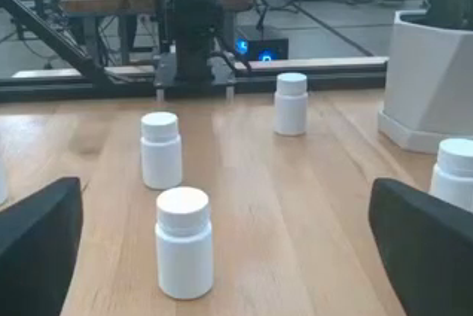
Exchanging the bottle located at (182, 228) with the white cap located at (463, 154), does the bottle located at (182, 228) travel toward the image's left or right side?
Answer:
Right.
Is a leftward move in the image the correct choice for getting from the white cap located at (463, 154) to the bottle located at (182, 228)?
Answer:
Yes.
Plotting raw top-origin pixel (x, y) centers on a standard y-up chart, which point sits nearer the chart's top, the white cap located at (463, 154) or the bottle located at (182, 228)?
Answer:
The bottle.
